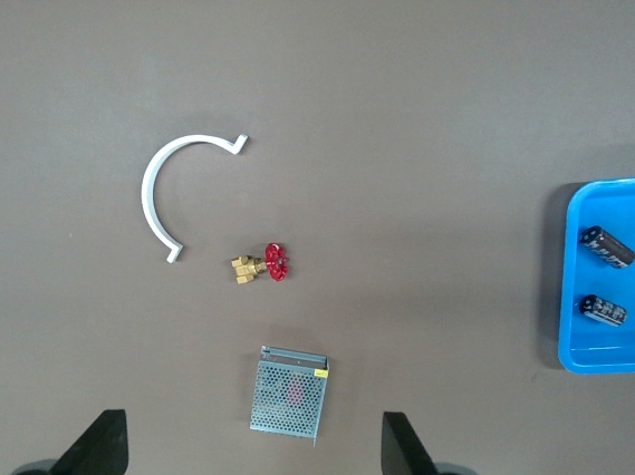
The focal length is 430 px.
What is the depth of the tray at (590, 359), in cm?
58.8
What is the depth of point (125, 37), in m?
0.560
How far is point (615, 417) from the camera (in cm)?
63.8
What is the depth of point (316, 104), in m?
0.566
